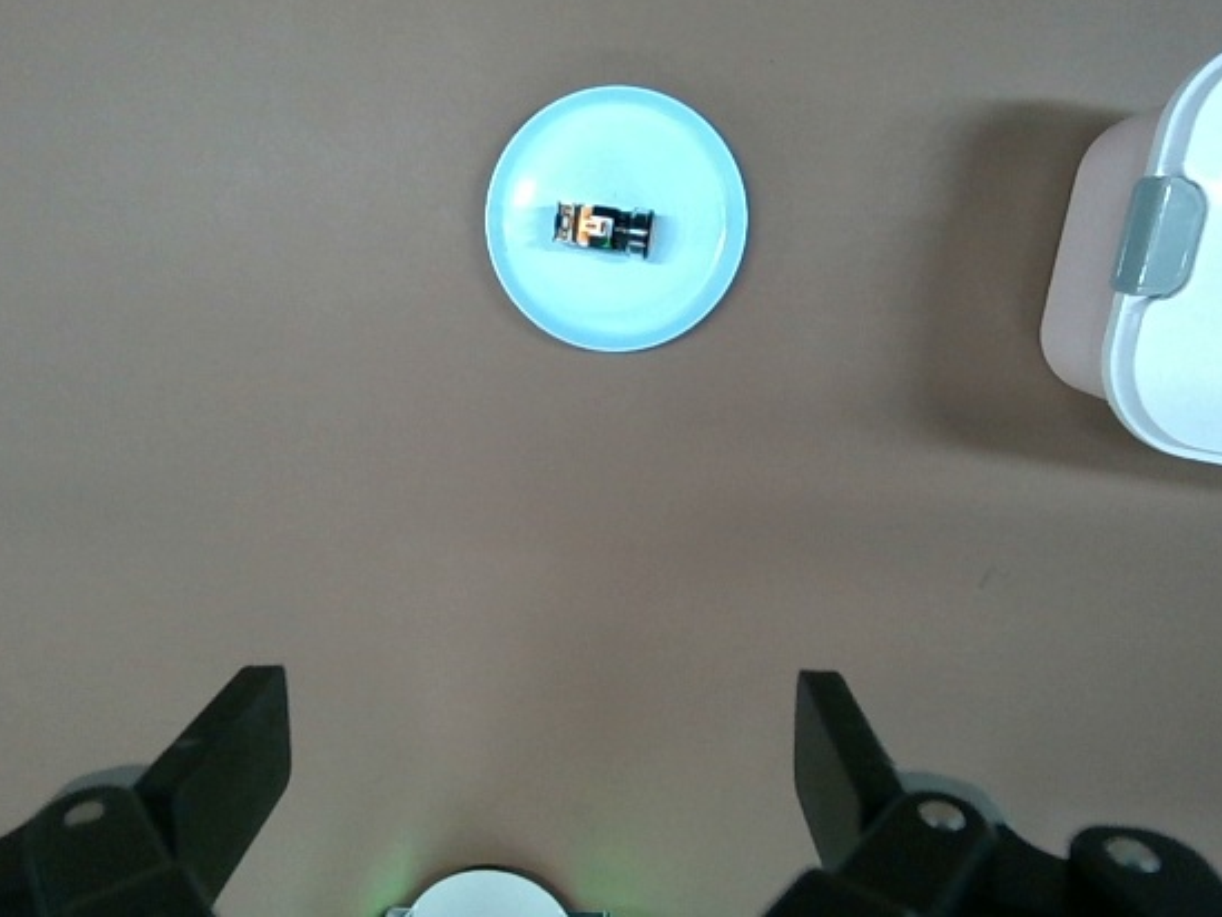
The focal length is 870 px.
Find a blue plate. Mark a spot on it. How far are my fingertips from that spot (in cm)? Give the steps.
Where the fingertips would meet: pixel (542, 718), depth ≈ 16.4 cm
Blue plate: pixel (622, 148), depth ≈ 61.3 cm
Forward = object depth - fingertip depth = 61.3 - 16.4 = 44.9 cm
Right of the fingertips ≈ 2.8 cm
Down from the fingertips ≈ -23.6 cm
Straight-line distance = sqrt(forward^2 + right^2 + down^2) = sqrt(44.9^2 + 2.8^2 + (-23.6)^2) = 50.8 cm
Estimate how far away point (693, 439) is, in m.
0.653
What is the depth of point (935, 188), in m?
0.623
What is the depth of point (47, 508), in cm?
66.8
